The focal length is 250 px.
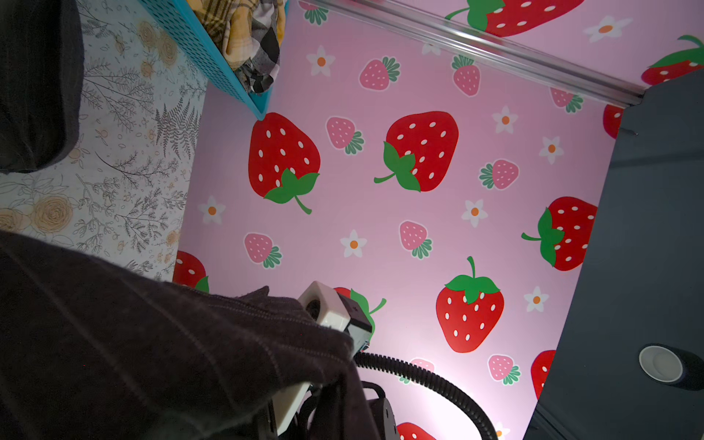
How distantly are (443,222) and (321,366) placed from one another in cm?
57.8

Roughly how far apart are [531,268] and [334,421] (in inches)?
28.73

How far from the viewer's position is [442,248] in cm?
60.2

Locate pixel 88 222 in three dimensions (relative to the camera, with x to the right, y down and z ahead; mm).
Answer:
(-318, -11, 307)

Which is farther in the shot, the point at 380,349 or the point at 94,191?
the point at 380,349

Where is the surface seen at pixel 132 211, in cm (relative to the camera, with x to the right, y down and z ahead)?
(-31.8, -3.0, 37.4)

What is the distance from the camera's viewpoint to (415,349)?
0.619 meters

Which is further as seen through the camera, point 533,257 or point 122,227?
point 533,257

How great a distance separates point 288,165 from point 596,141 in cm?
75.0

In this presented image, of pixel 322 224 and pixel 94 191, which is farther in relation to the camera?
pixel 322 224

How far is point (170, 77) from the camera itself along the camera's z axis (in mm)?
387

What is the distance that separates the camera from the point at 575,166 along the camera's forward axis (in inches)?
23.76

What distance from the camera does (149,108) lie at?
0.361 metres

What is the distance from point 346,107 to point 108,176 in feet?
1.461

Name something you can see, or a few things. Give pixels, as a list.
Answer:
- shirt (152,343)

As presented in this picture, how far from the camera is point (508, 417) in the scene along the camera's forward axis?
2.117 feet

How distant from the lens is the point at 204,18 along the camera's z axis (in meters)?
0.329

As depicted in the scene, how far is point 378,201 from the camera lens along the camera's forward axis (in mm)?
586
